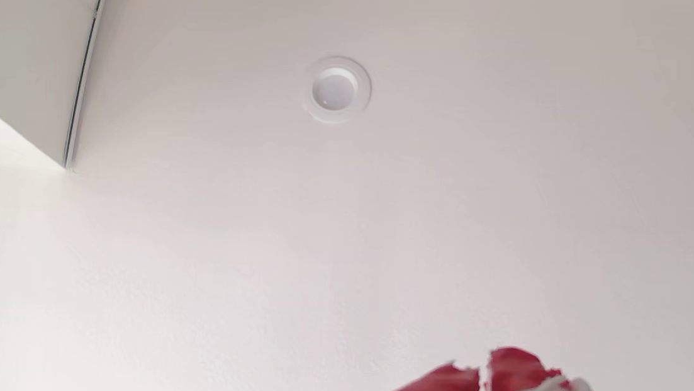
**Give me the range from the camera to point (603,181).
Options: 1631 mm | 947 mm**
947 mm

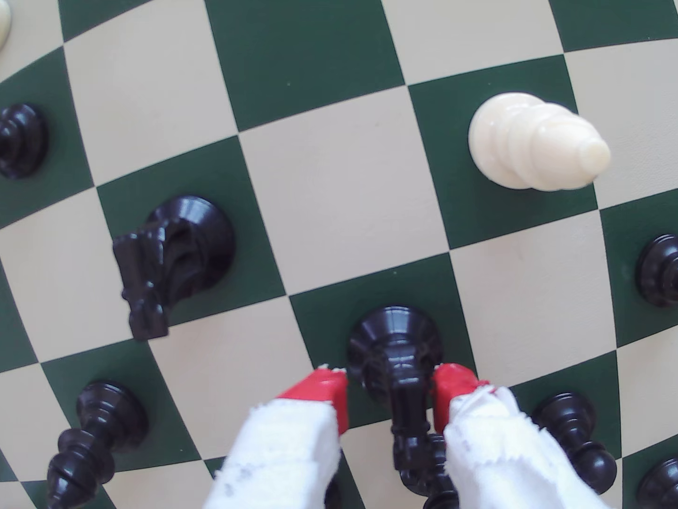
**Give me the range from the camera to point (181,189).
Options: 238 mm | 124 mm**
124 mm

